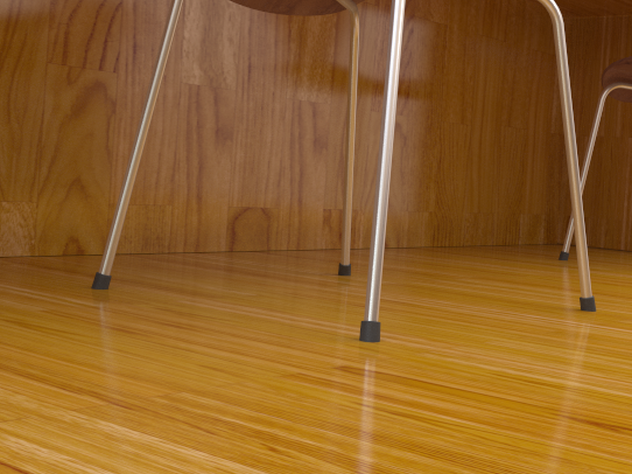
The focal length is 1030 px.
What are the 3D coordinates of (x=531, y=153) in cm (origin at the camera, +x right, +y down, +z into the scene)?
(50, -19, 238)

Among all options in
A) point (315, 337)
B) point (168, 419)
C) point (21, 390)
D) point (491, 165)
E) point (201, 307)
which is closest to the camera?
point (168, 419)

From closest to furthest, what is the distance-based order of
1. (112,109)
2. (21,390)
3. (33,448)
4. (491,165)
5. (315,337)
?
(33,448)
(21,390)
(315,337)
(112,109)
(491,165)

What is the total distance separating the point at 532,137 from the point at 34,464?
6.68 feet

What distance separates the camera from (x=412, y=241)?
2.05m

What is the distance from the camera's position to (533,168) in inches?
94.3

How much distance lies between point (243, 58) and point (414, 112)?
481 millimetres

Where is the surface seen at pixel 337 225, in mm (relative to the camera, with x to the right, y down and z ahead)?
(39, -20, 1869)

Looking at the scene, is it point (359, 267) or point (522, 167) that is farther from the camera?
point (522, 167)

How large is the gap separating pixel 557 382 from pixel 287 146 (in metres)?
1.07

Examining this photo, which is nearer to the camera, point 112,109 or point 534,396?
point 534,396

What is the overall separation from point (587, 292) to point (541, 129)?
51.3 inches

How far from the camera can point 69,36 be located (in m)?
1.40

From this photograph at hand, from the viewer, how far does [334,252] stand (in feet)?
5.88

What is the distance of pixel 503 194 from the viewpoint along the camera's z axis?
230 cm

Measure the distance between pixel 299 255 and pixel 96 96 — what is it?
44cm

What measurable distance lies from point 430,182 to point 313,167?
1.20ft

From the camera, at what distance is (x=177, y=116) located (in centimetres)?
156

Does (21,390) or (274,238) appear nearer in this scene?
(21,390)

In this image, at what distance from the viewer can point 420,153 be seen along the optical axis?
6.71ft

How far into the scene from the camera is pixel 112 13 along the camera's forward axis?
57.1 inches

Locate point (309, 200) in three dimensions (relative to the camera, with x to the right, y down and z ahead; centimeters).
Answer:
(-1, -6, 180)

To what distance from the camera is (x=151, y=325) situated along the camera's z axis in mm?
878
